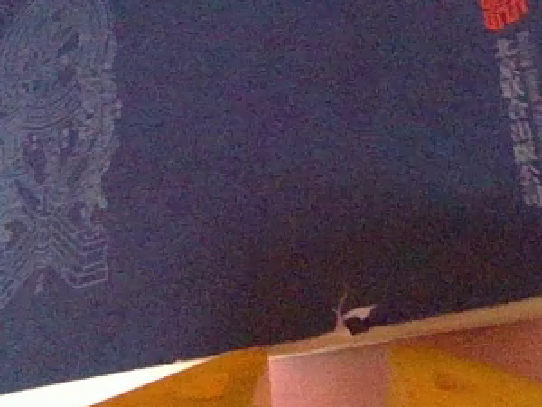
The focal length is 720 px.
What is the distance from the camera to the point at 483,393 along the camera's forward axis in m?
0.077

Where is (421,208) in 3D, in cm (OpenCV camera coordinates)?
(2.0, 0.1, 9.5)

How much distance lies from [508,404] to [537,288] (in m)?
0.017

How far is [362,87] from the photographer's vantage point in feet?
0.333

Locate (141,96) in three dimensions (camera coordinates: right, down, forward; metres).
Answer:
(-0.022, -0.018, 0.122)

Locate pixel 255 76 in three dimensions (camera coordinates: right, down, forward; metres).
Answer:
(-0.002, -0.020, 0.111)

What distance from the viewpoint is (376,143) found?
9.9cm

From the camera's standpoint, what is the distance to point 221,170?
0.366 ft

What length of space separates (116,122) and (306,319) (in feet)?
0.159

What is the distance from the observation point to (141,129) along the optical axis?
0.120 m

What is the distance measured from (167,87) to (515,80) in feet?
0.189

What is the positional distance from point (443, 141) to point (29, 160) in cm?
7.7

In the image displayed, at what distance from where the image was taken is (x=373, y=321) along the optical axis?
0.096 m

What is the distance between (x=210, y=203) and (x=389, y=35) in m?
0.037

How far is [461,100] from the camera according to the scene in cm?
9.3

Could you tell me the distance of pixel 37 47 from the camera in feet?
0.449

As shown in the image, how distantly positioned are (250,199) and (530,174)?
0.135 feet

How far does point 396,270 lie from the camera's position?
3.76 inches
